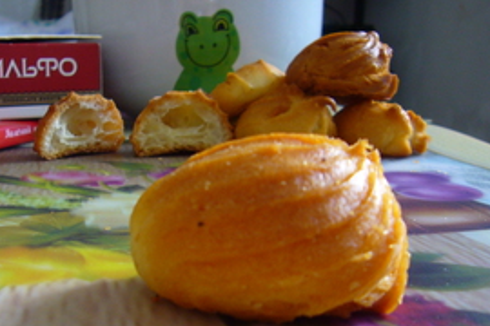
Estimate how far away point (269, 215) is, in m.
0.105
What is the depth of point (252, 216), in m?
0.105
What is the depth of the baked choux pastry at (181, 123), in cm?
29.9
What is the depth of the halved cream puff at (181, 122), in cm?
29.9
